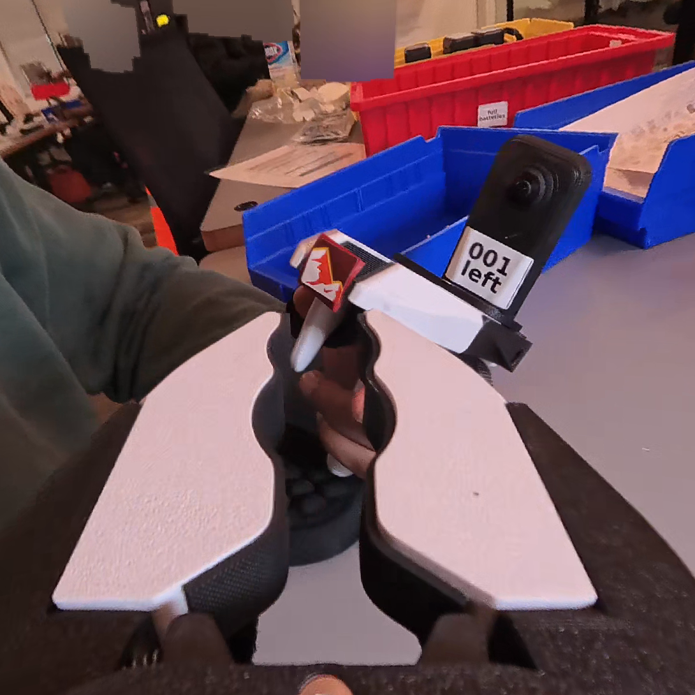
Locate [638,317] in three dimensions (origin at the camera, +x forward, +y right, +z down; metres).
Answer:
(0.416, 0.227, -0.024)

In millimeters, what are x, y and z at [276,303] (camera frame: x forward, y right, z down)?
(424, -61, -37)

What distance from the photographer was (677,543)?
0.26 m

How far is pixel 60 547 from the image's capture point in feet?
0.22

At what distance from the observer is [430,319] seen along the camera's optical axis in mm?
160

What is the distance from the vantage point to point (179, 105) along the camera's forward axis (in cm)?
118.3

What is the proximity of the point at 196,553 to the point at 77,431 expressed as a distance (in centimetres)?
28.6

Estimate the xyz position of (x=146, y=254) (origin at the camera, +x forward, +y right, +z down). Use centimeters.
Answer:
(41.3, -16.6, -7.6)

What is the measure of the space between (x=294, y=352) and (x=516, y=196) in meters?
0.14

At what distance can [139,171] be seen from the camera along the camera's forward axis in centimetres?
104.2

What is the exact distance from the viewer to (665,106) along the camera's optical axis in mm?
645

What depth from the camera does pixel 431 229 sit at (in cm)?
63.1

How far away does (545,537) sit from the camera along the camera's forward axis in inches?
2.83

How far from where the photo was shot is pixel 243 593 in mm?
70
